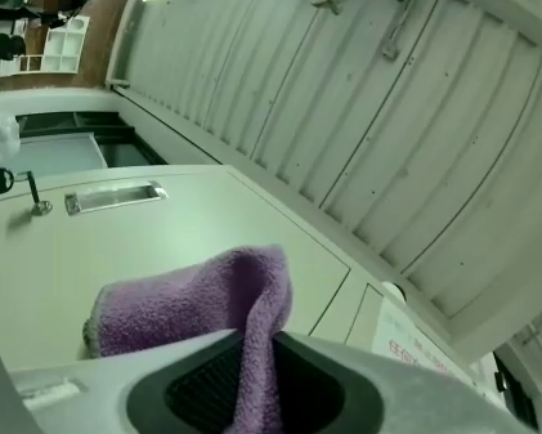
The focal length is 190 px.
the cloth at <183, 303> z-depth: 10.7 centimeters
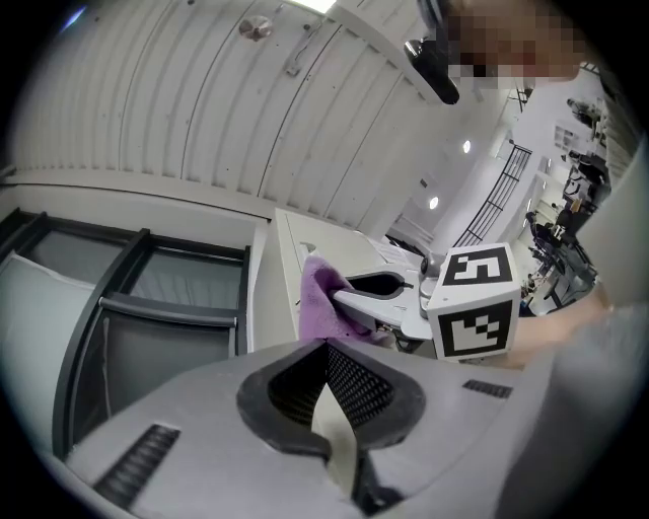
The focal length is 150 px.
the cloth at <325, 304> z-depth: 16.6 centimeters
